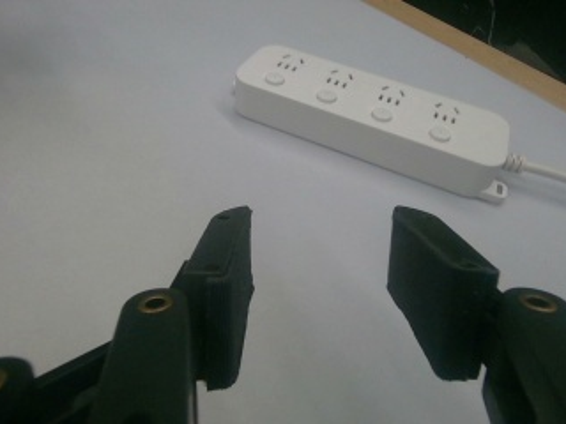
1. The point at (278, 57) further away than the point at (524, 68)? Reply YES or NO.
NO.
2. Can you tell how far the point at (342, 269) is from the camera, in cm?
22.4 cm.
3. please estimate depth for the point at (345, 205)
I need it in cm.
25.6 cm.
4. What is the depth value of the point at (218, 71), in cm?
34.6 cm.
5. Is the point at (549, 394) nearer than 3 cm to the camera or not? Reply YES or NO.
NO.
6. Camera-to-point at (121, 52) range, in cm?
35.0 cm.
7. distance from the point at (345, 205) to the point at (121, 52), in cm?
25.6 cm.
8. What's the 3D distance the point at (342, 269) to the point at (218, 71), in cm?
22.2 cm.
